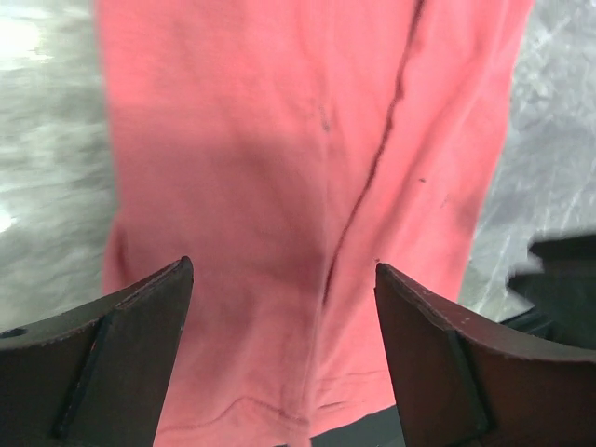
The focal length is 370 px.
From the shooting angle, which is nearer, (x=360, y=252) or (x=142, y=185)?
(x=142, y=185)

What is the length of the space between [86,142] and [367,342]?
0.207 metres

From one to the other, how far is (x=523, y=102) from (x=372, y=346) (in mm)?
221

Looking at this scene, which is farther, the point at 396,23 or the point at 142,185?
the point at 396,23

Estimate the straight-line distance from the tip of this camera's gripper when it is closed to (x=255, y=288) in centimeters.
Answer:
5.2

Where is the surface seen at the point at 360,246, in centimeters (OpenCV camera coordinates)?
(4.0, 1.3, 22.9)

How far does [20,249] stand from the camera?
0.453 feet

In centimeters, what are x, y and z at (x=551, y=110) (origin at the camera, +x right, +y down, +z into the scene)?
(21.5, -9.7, 30.4)

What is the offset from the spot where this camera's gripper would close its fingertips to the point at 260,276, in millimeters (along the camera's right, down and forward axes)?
(-14, 9, 47)

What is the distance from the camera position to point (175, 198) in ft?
0.536

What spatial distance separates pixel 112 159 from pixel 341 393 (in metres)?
0.200

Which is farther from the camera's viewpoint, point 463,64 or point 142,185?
point 463,64

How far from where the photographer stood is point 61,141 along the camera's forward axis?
137mm

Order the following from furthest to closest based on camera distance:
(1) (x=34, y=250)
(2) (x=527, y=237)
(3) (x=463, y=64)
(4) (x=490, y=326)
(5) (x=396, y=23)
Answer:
1. (2) (x=527, y=237)
2. (3) (x=463, y=64)
3. (5) (x=396, y=23)
4. (1) (x=34, y=250)
5. (4) (x=490, y=326)

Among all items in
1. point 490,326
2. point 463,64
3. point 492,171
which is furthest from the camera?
point 492,171

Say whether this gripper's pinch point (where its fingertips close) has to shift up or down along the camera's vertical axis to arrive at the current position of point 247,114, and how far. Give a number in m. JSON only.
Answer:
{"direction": "up", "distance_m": 0.070}

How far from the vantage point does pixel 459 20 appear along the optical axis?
22.5 centimetres

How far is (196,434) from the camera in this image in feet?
0.653

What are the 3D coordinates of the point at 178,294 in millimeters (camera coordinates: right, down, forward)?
(-44, 25, 134)

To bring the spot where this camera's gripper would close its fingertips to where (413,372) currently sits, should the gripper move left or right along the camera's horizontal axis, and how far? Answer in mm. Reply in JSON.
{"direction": "right", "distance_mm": 38}

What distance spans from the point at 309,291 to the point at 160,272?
0.107 meters

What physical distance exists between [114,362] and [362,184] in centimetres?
16.5

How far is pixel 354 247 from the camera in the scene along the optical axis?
0.226 metres

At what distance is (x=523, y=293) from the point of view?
0.189 meters

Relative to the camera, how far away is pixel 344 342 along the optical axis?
0.240 metres

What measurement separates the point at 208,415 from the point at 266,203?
0.122 m

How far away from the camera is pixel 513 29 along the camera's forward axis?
254 millimetres
